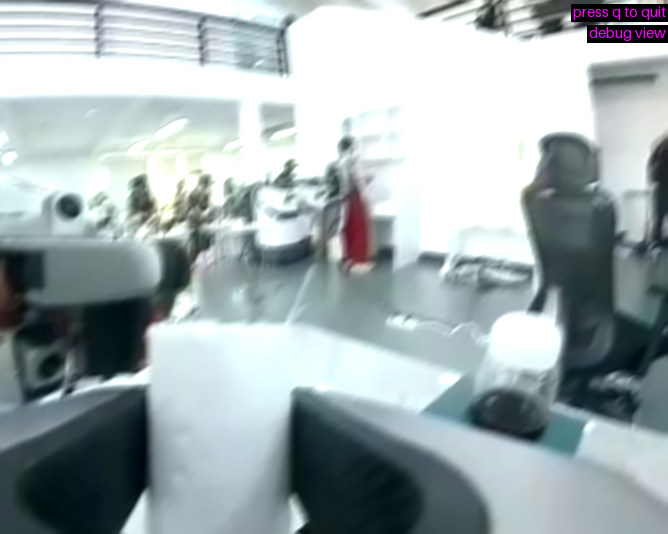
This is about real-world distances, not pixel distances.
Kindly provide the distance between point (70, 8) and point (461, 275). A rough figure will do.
5.5m
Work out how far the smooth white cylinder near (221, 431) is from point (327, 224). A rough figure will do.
4.6m
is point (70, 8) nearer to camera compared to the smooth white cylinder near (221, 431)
nope
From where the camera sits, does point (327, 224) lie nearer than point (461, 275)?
nope
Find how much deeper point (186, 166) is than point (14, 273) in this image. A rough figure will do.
4.8m
